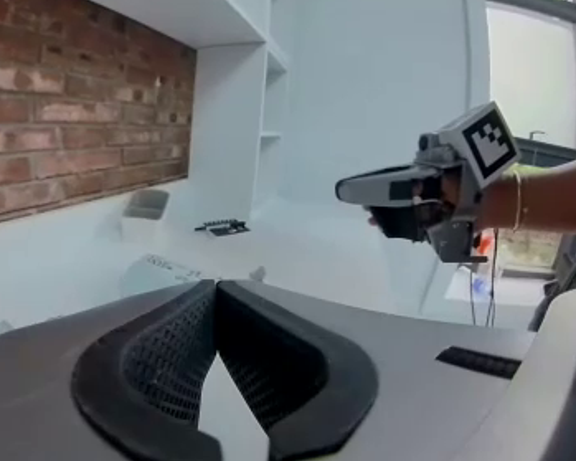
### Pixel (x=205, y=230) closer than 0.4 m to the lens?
no

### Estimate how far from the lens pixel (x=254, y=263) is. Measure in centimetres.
The camera is 51 cm from pixel (x=254, y=263).

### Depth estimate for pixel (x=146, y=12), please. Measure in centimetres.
Close to 33 cm.

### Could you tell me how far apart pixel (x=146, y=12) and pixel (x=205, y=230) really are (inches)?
I'd say 21 in.

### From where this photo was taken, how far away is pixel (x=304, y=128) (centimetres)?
It's about 96 cm away.

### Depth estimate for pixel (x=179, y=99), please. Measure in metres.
Approximately 0.70 m.

